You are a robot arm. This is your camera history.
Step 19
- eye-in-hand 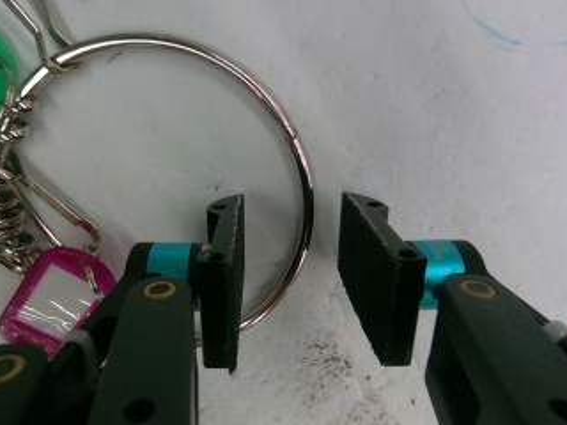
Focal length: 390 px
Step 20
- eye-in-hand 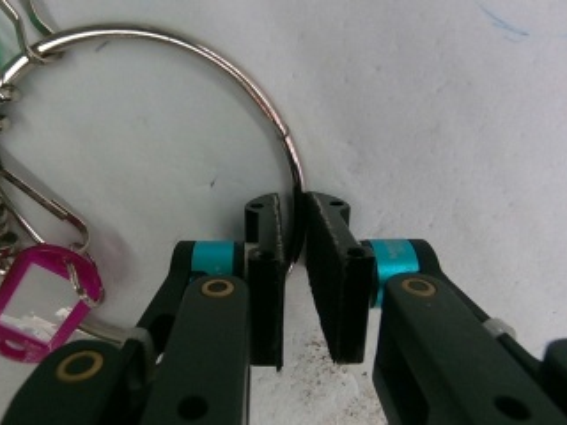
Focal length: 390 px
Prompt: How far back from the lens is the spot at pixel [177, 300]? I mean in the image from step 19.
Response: 0.062 m

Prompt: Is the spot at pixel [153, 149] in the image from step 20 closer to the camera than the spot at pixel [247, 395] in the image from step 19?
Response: Yes

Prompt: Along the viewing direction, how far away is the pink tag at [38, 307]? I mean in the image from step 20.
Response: 0.095 m

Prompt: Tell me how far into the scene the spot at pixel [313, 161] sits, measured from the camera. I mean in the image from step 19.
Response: 0.104 m

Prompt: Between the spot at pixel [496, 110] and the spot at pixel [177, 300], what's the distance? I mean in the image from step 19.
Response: 0.094 m

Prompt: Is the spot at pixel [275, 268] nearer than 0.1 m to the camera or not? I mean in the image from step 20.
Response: Yes

